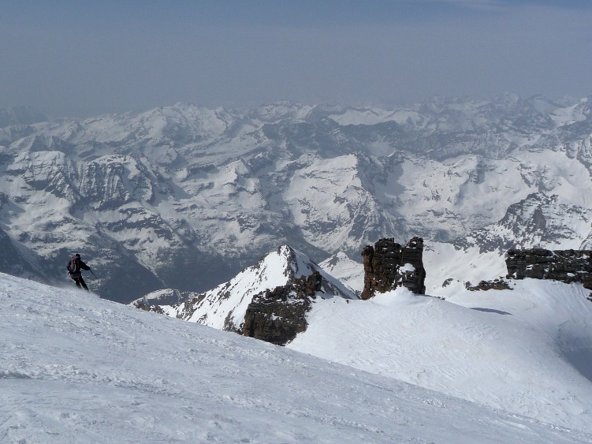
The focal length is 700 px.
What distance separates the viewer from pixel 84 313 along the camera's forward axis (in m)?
21.5

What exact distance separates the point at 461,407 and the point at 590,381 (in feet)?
59.2

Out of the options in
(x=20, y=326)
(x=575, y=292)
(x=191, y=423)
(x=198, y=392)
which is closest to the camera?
(x=191, y=423)

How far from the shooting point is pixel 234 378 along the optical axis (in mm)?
16835

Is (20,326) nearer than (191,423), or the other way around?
(191,423)

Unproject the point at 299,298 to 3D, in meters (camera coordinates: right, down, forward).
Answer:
(0.24, 4.70, 42.81)

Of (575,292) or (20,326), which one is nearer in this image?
(20,326)

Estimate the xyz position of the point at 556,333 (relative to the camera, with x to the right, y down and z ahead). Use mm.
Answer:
(15092, 6432, 40376)

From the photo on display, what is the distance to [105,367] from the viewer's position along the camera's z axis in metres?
15.2

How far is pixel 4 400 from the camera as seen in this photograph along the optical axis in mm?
10971

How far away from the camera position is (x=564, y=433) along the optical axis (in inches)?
794

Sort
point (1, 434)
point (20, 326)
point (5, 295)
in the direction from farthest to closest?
point (5, 295)
point (20, 326)
point (1, 434)

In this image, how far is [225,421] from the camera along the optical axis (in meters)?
12.4

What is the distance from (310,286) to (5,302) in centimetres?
2569

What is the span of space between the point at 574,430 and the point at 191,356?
12560 millimetres

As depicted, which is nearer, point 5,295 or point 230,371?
point 230,371

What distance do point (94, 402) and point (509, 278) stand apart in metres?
44.6

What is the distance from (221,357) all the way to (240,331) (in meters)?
29.6

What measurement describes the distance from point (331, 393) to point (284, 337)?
2301cm

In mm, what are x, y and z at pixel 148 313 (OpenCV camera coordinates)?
(-5389, 3344, 25420)

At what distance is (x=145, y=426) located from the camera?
36.7 ft

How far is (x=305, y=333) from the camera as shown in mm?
39348

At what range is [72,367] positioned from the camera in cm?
1424
